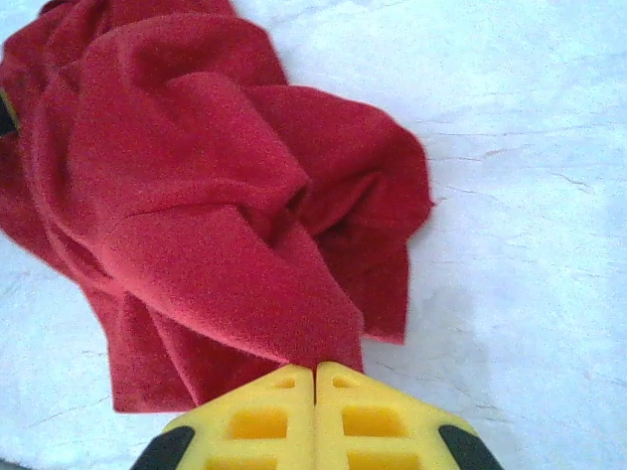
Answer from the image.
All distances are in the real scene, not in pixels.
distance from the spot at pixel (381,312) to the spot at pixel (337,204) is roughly 0.07 m
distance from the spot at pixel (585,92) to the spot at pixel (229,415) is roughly 0.26 m
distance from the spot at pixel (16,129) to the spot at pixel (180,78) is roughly 0.19 m
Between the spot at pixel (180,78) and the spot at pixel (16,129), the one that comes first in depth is the spot at pixel (180,78).
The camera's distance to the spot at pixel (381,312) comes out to 0.23 m.
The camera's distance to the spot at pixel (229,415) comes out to 0.07 m.
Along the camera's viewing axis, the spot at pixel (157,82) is 0.23 m out.
